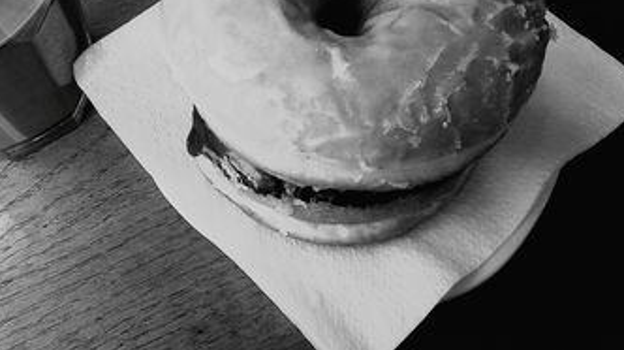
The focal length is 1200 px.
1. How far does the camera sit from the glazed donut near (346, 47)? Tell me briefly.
Close to 304 mm.
